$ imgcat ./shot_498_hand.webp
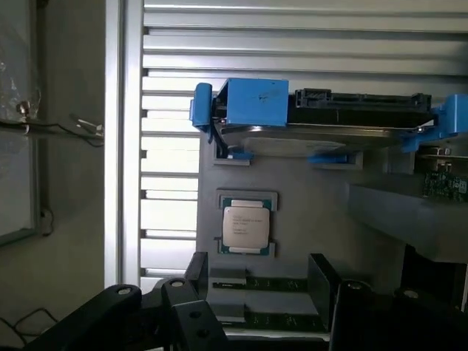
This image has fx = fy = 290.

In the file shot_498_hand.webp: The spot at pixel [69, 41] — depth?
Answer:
107.9cm
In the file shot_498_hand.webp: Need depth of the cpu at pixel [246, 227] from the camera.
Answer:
26.7cm
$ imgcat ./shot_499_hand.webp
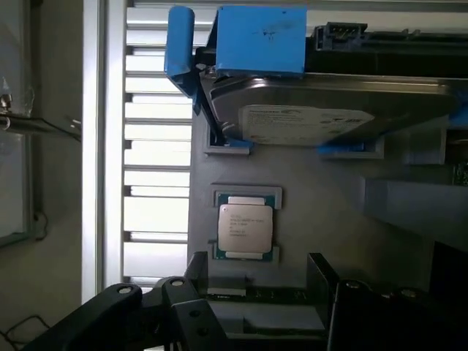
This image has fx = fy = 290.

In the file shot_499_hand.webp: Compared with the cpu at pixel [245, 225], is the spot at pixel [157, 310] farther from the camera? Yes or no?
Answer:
no
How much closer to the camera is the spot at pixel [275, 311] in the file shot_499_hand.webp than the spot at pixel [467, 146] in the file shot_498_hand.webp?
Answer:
4.0cm
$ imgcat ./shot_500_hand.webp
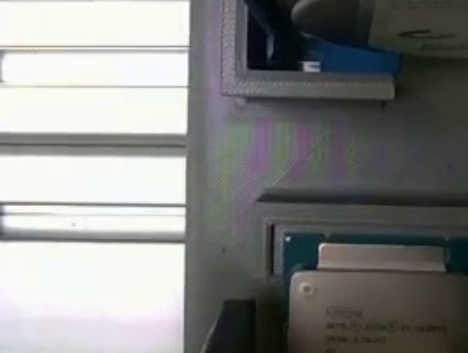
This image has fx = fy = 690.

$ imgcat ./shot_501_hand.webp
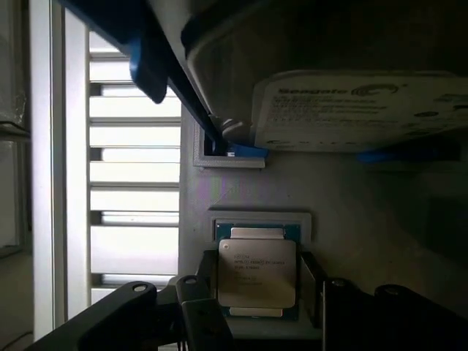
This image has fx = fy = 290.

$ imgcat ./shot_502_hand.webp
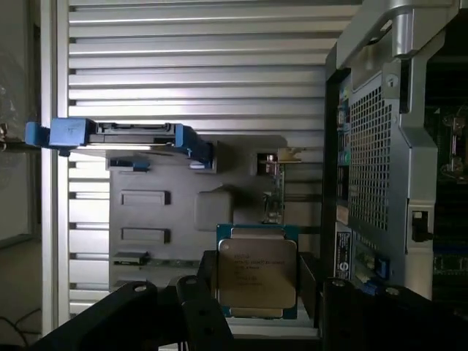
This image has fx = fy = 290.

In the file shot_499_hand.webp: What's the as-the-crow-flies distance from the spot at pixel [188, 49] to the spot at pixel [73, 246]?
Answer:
120.1cm
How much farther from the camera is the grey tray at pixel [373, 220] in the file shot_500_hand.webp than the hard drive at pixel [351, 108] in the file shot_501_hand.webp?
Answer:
8.8cm
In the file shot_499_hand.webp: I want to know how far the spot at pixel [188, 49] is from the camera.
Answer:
7.9cm
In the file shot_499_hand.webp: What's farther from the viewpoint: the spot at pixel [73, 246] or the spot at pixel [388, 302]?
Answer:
the spot at pixel [73, 246]
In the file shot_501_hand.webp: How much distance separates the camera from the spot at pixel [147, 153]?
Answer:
17.8cm
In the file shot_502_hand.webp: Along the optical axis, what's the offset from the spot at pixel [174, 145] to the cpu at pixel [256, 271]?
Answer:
-6.5cm
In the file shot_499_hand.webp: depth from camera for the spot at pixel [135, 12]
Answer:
24.3cm
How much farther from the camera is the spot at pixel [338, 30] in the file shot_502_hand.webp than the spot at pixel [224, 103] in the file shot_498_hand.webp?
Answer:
20.9cm
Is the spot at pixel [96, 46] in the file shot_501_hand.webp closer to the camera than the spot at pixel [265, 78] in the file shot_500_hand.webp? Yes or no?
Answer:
no
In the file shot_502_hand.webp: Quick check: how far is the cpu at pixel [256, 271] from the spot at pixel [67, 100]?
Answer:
35.5cm
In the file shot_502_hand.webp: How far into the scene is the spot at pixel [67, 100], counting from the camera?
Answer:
36.9cm
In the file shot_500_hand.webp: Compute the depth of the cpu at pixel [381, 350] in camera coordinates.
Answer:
15.4cm
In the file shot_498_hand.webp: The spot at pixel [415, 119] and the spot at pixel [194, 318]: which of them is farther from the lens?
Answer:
the spot at pixel [415, 119]
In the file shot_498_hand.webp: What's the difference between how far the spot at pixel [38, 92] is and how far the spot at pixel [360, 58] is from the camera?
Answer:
73.7cm
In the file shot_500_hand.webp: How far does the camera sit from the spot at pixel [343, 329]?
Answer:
15.5cm
